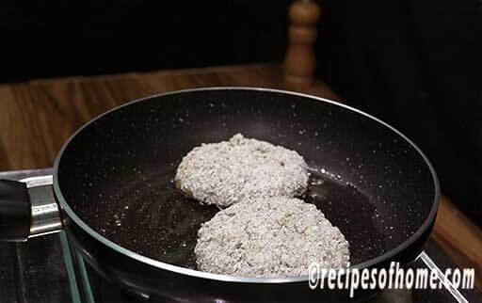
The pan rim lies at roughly 486 mm from the camera.
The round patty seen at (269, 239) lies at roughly 574 mm from the camera.
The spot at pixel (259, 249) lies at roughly 567 mm from the camera.
